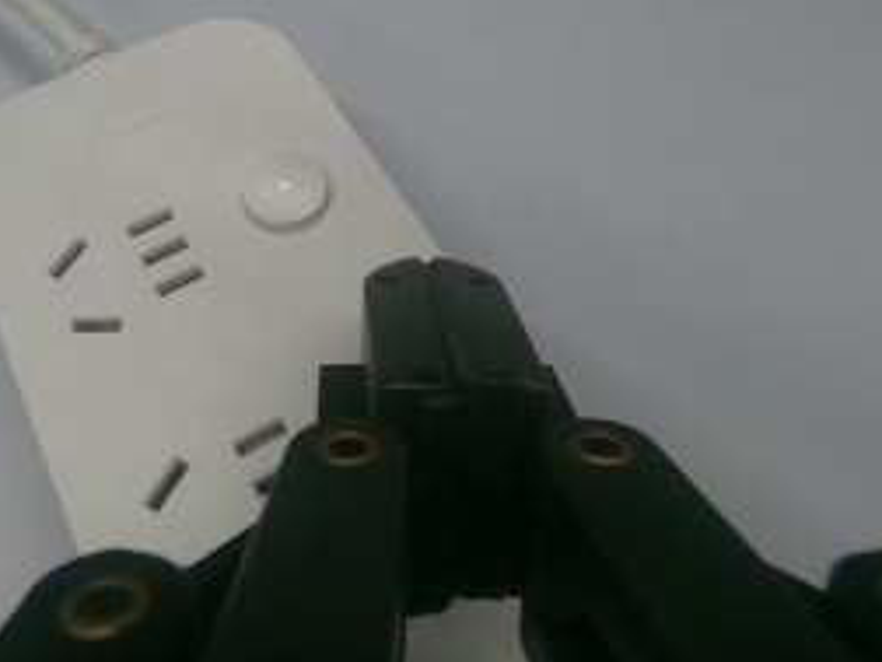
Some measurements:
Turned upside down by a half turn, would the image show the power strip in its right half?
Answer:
yes
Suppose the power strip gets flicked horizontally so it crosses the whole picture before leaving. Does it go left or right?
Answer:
right
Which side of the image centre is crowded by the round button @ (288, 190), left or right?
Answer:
left
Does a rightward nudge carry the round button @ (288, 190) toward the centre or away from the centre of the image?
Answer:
toward the centre
